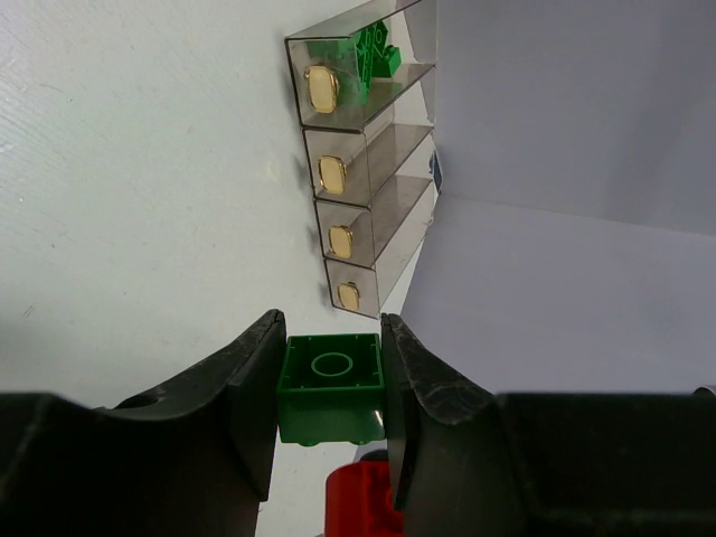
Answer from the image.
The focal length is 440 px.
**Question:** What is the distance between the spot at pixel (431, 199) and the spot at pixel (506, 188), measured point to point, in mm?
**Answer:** About 295 millimeters, straight-line.

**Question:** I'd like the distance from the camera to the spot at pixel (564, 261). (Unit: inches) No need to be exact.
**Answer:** It's roughly 33 inches from the lens.

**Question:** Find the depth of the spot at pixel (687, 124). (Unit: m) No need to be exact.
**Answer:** The spot at pixel (687, 124) sits about 0.58 meters away.

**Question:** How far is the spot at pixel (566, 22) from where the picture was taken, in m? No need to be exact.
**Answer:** That's 0.51 meters.

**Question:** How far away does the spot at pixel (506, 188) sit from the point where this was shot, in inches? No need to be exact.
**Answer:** It's 34 inches away.

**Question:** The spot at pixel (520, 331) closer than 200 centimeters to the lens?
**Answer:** Yes

